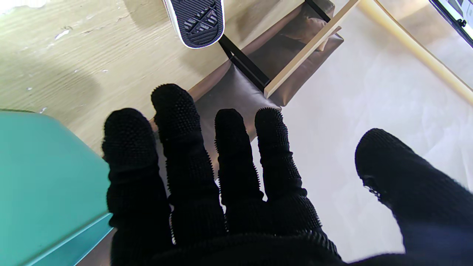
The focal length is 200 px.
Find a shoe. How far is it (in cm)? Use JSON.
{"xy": [196, 15], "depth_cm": 22.3}
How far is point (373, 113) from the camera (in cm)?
66.1
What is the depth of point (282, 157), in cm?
11.9
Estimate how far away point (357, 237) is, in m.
0.525
